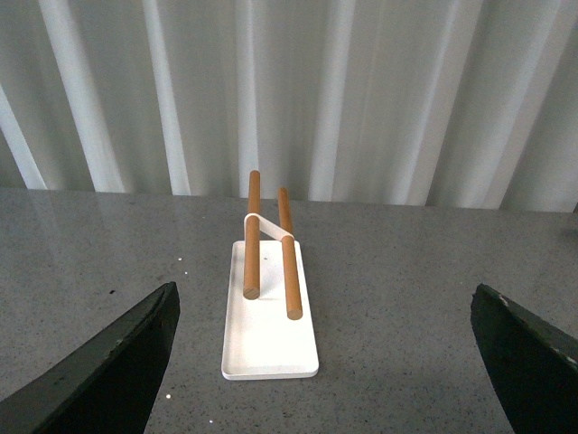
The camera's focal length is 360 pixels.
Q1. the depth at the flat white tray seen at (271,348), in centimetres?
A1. 41.3 cm or so.

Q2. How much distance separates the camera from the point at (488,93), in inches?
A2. The depth is 24.9 in.

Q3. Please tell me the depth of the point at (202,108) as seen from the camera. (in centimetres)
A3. That's 66.5 cm.

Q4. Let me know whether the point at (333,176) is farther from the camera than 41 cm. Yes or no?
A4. Yes.

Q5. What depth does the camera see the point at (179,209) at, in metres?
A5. About 0.694 m from the camera.

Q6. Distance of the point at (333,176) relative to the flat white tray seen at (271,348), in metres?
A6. It comes to 0.395 m.

